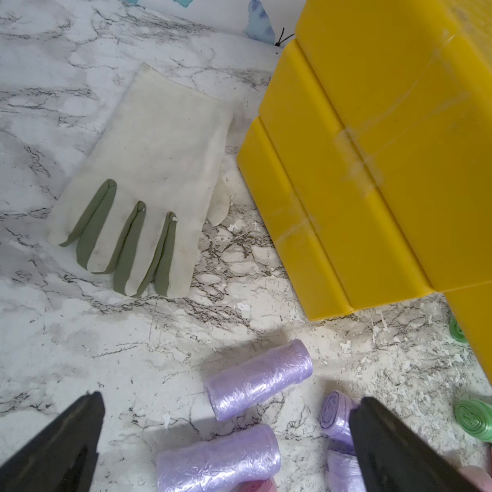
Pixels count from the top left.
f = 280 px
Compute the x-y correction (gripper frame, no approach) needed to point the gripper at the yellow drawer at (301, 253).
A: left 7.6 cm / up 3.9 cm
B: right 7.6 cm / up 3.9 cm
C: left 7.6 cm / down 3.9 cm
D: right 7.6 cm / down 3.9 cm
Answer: D
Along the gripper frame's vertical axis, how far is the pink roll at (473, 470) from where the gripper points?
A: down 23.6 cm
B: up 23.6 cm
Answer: A
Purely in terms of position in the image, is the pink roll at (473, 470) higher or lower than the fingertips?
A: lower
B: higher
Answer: A
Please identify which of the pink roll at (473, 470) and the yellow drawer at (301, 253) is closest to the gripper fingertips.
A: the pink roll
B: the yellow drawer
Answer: B
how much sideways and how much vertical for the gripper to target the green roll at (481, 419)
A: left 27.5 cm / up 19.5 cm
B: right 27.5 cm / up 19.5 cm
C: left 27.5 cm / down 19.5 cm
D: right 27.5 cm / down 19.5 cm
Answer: D
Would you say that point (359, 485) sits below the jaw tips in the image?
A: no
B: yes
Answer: B
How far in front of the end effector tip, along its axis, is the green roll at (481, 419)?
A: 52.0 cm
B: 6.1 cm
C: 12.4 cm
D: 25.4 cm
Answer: C
